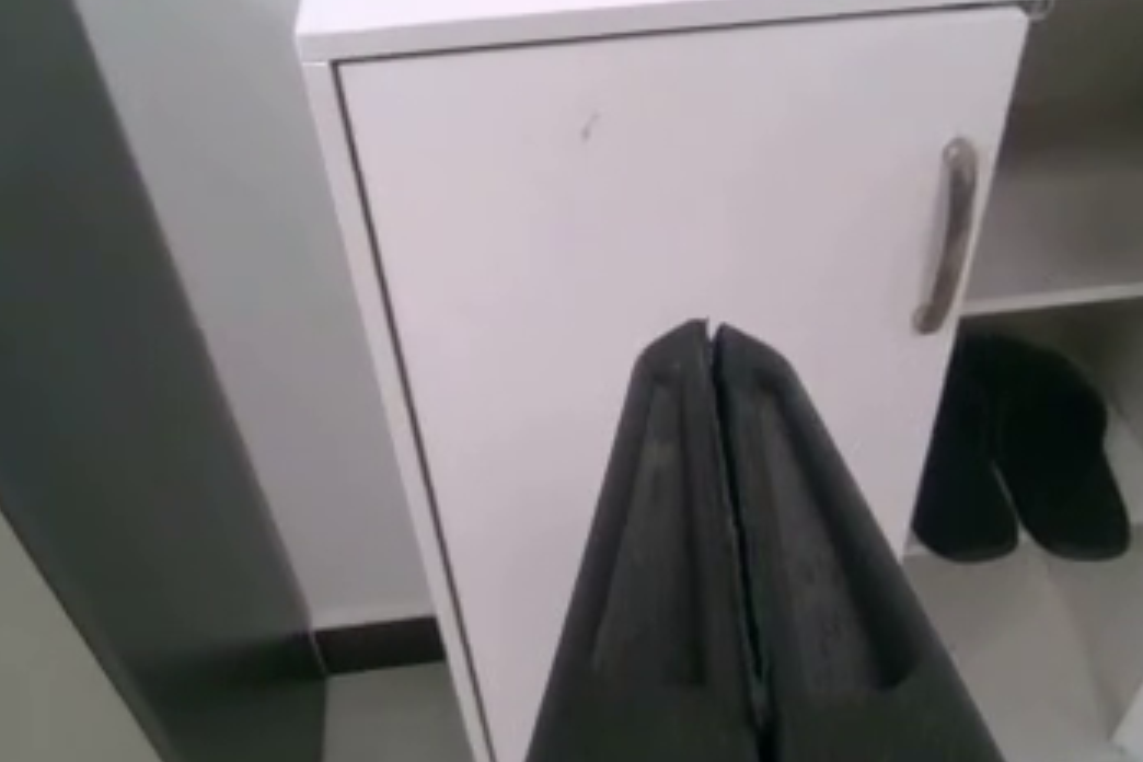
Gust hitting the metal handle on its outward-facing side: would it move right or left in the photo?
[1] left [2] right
1

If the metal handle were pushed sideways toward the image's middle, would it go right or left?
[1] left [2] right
1

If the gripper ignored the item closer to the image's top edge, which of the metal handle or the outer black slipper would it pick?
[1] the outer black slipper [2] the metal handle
1

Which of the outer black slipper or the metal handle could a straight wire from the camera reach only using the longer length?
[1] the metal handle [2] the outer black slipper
2

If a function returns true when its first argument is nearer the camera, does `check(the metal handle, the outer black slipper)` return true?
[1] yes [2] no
1

